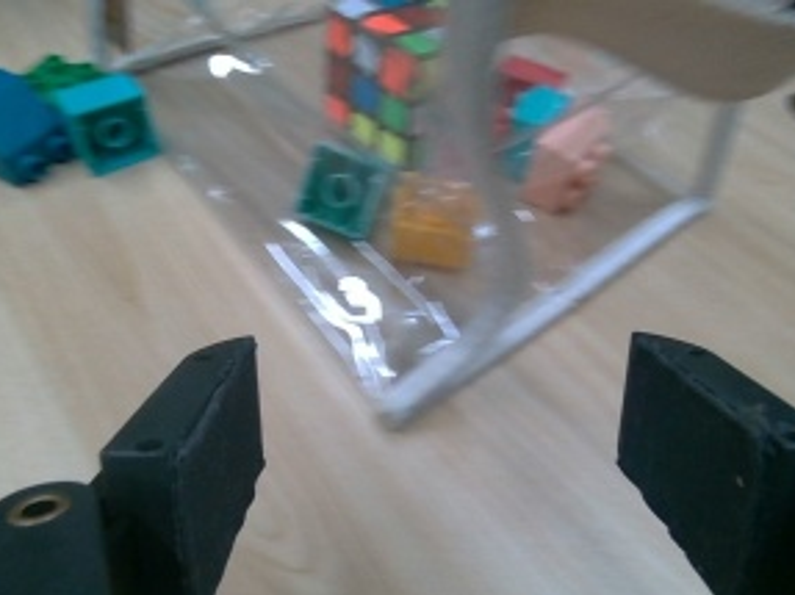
From the image, the width of the teal square brick at (101, 103) is estimated at 33mm.
